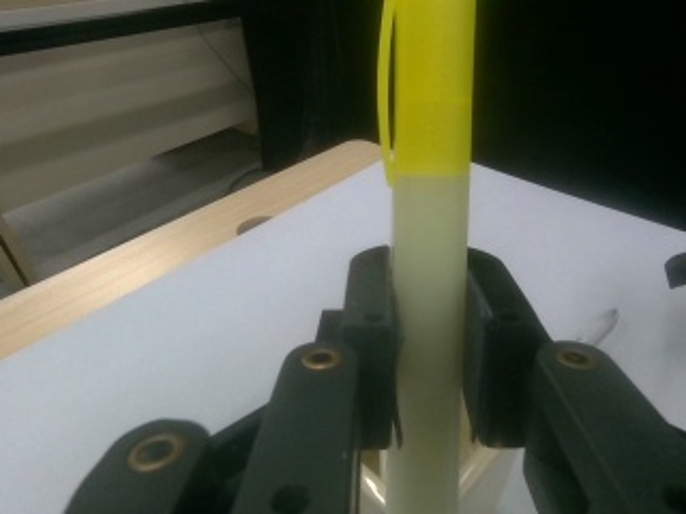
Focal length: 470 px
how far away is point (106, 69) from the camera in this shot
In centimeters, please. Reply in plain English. The distance from the camera to point (106, 69) is 137.1 centimeters.
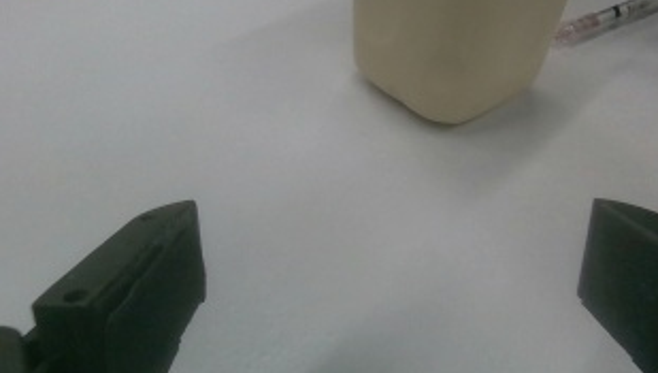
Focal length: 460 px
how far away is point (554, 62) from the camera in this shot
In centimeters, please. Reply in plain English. The distance from the camera to point (554, 62) is 27.0 centimeters.
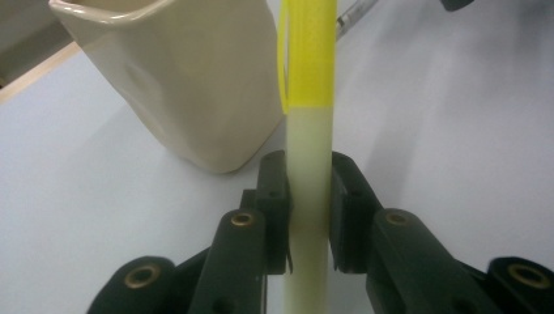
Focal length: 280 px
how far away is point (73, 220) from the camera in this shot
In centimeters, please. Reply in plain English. The distance from the camera to point (73, 220) is 19.1 centimeters.
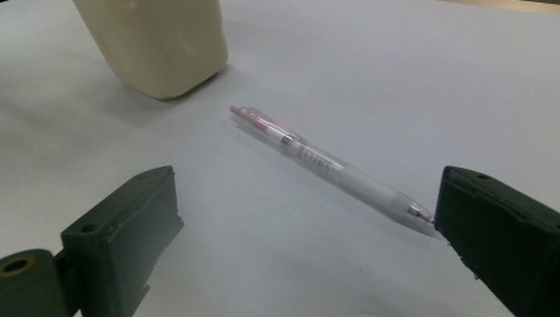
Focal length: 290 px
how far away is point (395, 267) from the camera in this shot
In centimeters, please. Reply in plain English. The distance from the camera to point (395, 267) is 13.0 centimeters.
